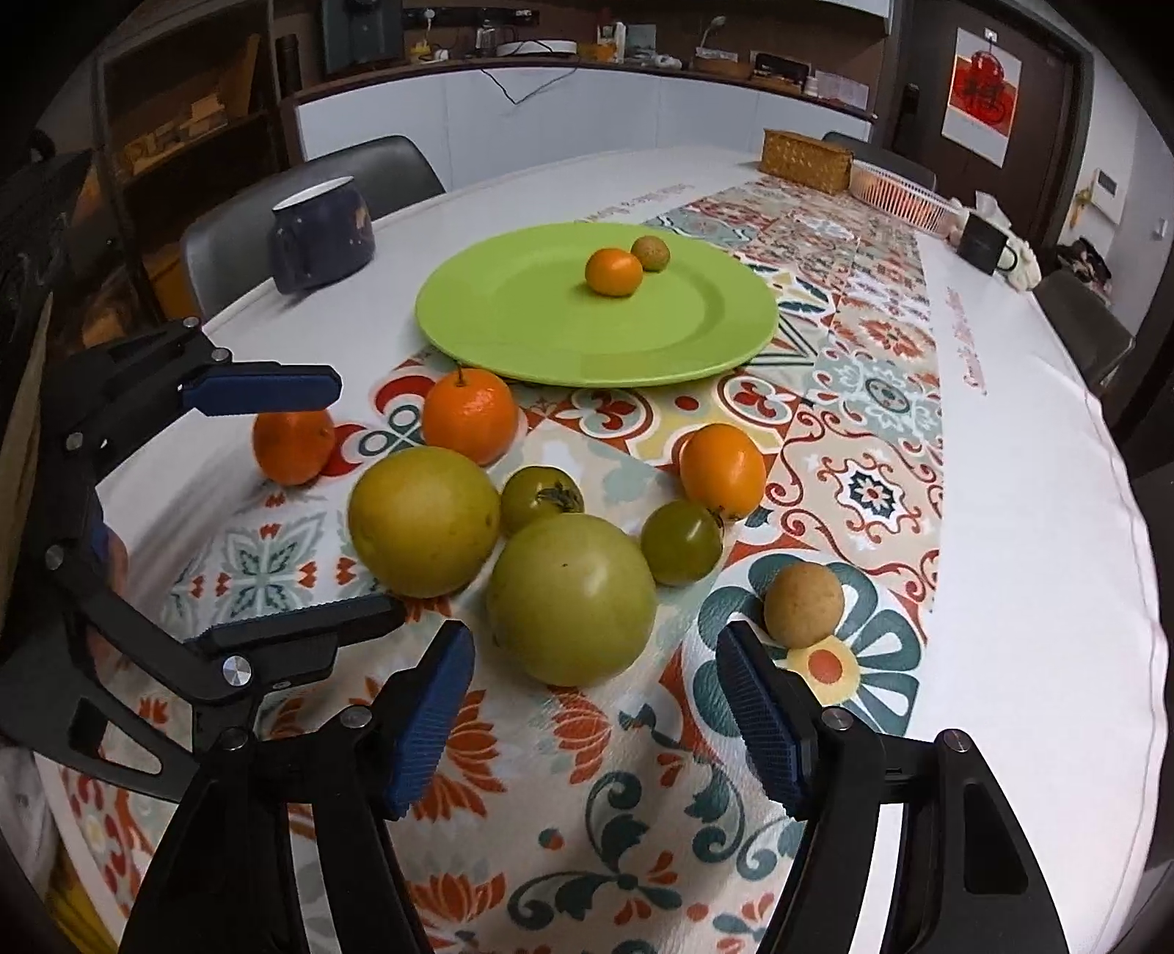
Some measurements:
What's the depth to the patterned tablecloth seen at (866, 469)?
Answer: 19.5 cm
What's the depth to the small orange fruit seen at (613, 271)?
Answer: 25.0 cm
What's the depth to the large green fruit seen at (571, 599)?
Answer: 11.0 cm
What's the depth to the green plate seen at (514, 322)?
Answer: 24.9 cm
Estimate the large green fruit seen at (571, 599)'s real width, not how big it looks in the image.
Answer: 4.6 cm
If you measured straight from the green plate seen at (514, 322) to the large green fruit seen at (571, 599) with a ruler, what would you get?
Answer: 19.5 cm
